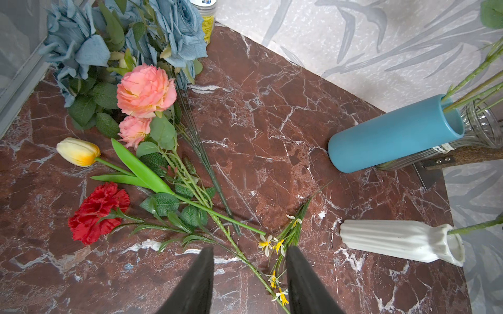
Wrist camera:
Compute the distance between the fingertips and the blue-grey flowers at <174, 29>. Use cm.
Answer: about 25 cm
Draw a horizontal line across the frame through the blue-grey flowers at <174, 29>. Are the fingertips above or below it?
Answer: below
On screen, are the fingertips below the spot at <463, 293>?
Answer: no
